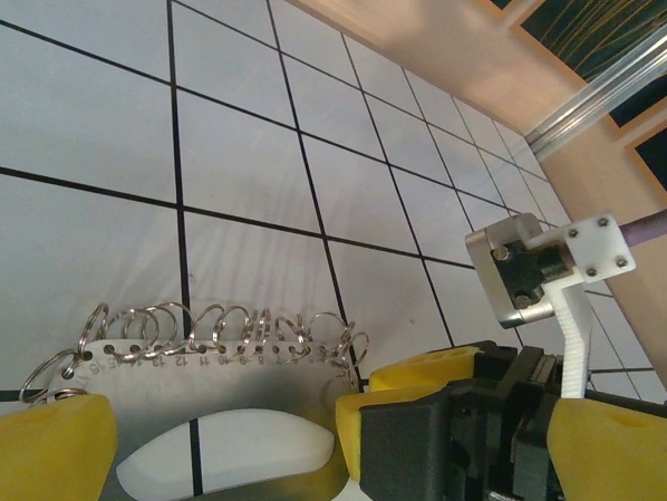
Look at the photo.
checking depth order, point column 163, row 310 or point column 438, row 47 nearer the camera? point column 163, row 310
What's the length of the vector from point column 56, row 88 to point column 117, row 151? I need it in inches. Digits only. 2
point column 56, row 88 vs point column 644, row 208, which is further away point column 644, row 208
